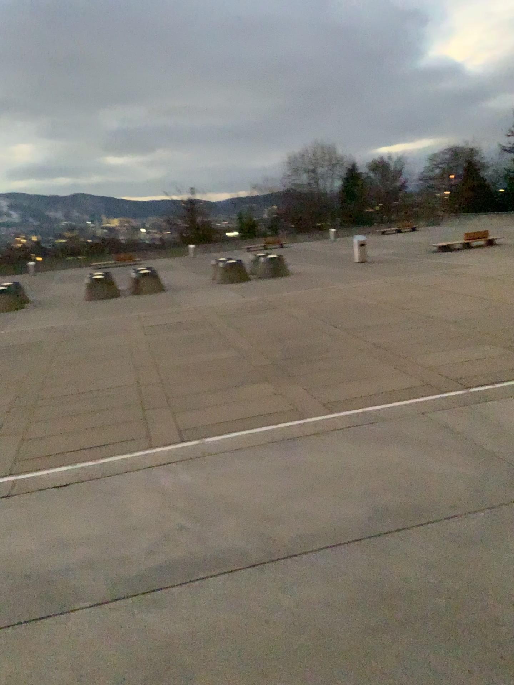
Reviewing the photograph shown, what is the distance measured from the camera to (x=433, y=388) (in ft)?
16.1

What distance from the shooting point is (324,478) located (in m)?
3.50

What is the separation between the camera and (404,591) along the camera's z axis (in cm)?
239

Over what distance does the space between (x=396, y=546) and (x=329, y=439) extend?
4.82 ft

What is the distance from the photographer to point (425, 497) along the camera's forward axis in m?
3.13

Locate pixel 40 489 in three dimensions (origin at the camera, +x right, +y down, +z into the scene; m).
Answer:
(-1.42, 1.02, 3.75)

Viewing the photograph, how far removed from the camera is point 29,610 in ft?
8.28

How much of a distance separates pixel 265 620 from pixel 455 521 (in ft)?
3.71

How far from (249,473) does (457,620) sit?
1.71 m

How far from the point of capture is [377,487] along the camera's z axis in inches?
131

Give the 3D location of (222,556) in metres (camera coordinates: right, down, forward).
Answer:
(-0.16, 1.08, 2.78)

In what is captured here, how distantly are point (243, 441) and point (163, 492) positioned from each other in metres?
0.89

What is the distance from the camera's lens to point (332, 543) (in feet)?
9.17

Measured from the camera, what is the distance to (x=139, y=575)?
270 cm

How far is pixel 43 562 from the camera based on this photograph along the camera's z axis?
289 centimetres

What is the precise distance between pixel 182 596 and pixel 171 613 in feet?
0.34

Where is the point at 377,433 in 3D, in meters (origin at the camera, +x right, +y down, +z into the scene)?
(0.88, 0.71, 4.13)
